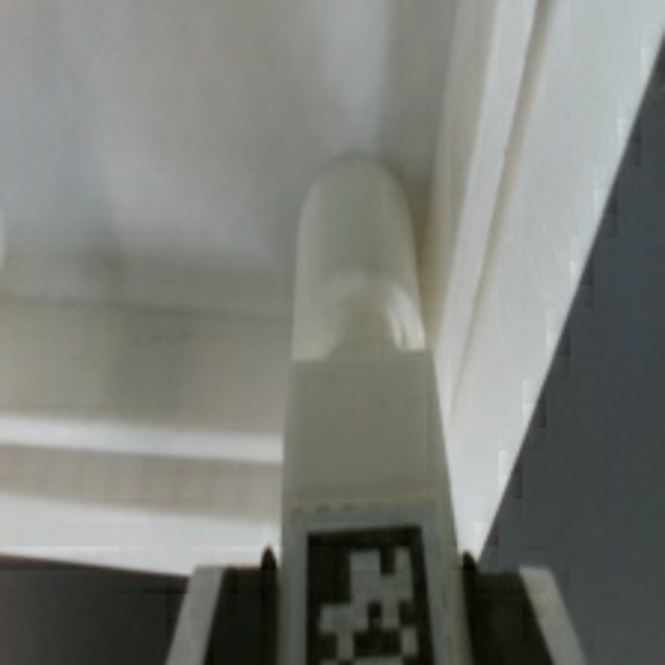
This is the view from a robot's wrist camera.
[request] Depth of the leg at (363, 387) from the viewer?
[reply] ~0.081 m.
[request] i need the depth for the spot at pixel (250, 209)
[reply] ~0.130 m.
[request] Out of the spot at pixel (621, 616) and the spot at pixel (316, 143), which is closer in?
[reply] The spot at pixel (316, 143).
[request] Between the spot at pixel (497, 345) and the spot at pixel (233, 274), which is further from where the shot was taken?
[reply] The spot at pixel (233, 274).
